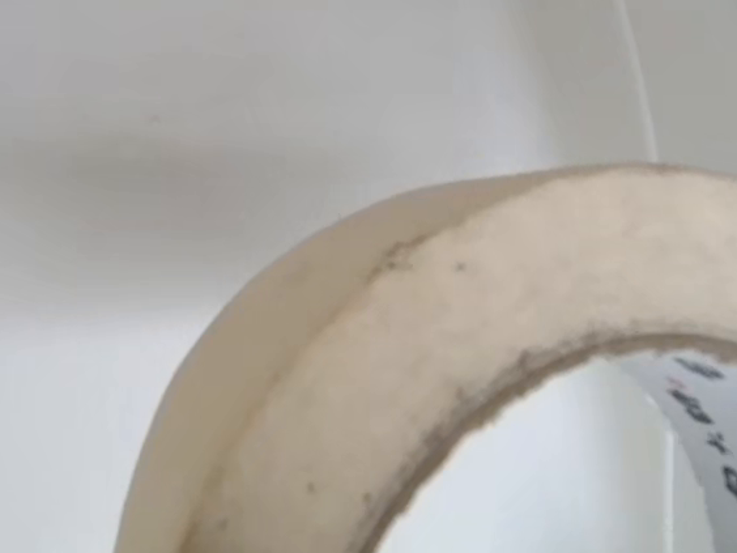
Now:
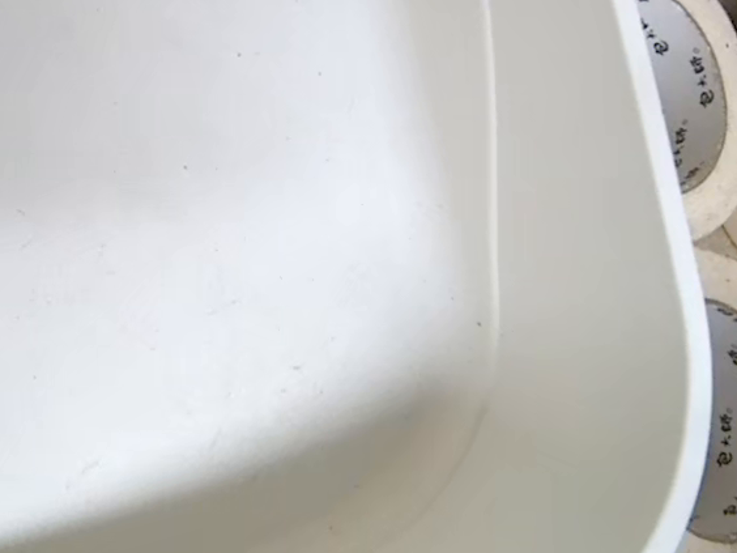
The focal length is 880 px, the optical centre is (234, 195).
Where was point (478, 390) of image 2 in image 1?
out of view
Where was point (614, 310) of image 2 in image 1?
out of view
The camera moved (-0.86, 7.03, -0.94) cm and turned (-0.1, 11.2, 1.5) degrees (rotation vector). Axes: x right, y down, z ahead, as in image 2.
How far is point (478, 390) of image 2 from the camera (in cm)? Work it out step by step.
In image 1: out of view, so can't triangulate
Estimated depth ≈ 30.4 cm
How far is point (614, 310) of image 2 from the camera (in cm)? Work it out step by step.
In image 1: out of view, so can't triangulate
Estimated depth ≈ 26.6 cm
